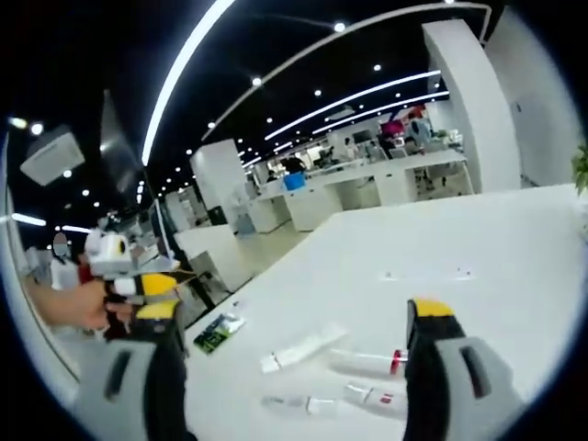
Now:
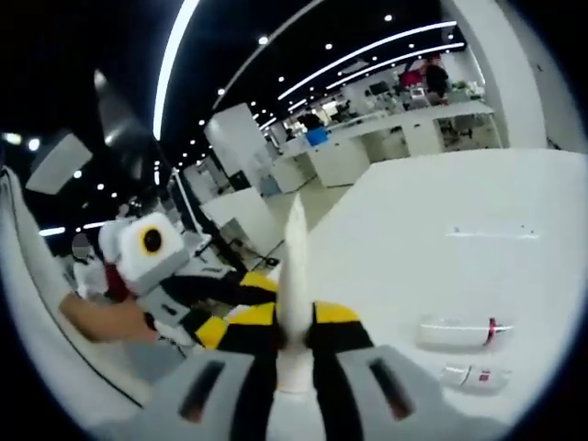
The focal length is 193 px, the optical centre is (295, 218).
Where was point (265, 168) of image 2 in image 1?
[242, 206]
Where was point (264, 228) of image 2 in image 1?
[233, 264]
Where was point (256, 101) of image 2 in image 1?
[243, 139]
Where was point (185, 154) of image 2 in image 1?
[169, 180]
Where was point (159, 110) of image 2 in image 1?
[152, 133]
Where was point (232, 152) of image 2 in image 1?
[213, 186]
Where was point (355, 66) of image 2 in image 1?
[342, 113]
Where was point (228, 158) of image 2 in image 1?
[208, 192]
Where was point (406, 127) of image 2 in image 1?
[378, 177]
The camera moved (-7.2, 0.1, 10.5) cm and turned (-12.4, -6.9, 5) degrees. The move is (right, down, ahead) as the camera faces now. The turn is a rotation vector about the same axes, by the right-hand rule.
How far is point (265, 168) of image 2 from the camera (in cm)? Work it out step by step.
In image 1: (242, 206)
Lens distortion: small
Without the rotation = (242, 206) rotated by (12.4, 6.9, -5) degrees = (262, 167)
Disparity in x = 262 - 265 = -3 px, too small to triangulate
Estimated depth ~ 410.5 cm
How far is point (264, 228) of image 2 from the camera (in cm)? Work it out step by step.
In image 1: (233, 264)
Lens distortion: small
Without the rotation = (233, 264) rotated by (12.4, 6.9, -5) degrees = (261, 225)
Disparity in x = 261 - 264 = -3 px, too small to triangulate
Estimated depth ~ 212.5 cm
